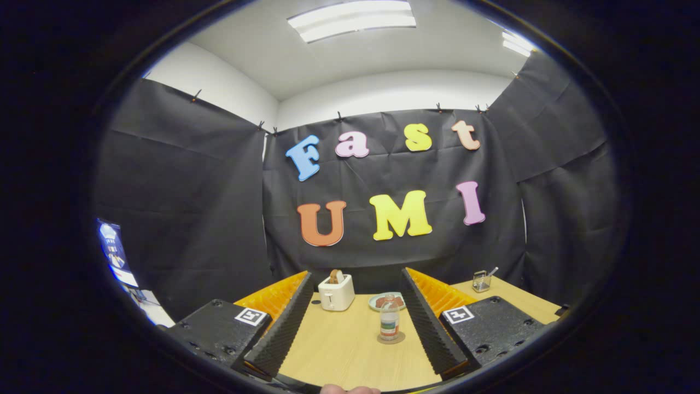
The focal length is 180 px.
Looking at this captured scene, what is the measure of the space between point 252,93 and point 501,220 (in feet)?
9.961

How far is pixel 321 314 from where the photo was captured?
2.141 feet

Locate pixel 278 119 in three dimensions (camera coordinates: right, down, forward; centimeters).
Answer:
(-104.6, -131.7, 200.6)

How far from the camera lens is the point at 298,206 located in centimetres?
111.1

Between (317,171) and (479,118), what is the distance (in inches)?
56.95

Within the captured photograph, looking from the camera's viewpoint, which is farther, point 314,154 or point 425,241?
point 314,154

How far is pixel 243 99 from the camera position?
148.4 cm

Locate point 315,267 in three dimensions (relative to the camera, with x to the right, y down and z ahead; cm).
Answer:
(-24.3, 44.3, 100.3)

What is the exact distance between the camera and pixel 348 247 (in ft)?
3.291

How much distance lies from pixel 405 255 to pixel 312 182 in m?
0.775

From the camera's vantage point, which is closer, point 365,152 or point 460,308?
point 460,308

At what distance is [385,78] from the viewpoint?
1749 millimetres

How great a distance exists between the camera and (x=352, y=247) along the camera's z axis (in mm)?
998

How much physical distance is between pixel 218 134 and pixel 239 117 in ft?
0.954

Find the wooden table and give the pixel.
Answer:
[339, 350]

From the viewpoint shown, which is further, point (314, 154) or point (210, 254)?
point (314, 154)

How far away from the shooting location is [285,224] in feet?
3.547

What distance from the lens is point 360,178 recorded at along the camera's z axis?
1105 millimetres
